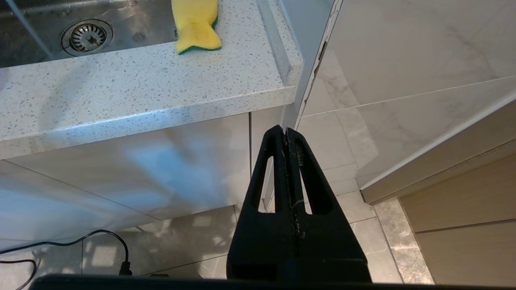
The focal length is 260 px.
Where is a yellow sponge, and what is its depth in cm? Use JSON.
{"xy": [195, 24], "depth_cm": 32.0}
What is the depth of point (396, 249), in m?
0.911
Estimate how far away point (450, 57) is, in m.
0.301
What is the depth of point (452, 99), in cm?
41.5
